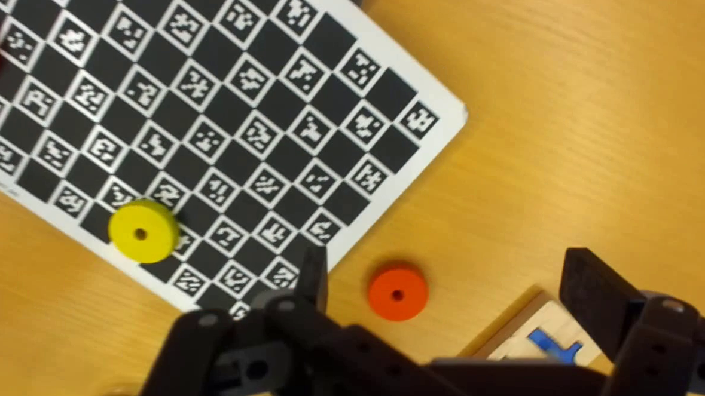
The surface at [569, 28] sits 23.2 centimeters from the camera.
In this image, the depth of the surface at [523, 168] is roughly 25.3 centimeters.
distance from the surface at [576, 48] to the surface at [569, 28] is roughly 1.1 centimeters
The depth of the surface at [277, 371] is 11.5 centimeters.
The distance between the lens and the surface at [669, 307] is 11.1 centimeters.
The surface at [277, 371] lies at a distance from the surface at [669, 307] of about 10.3 centimeters.
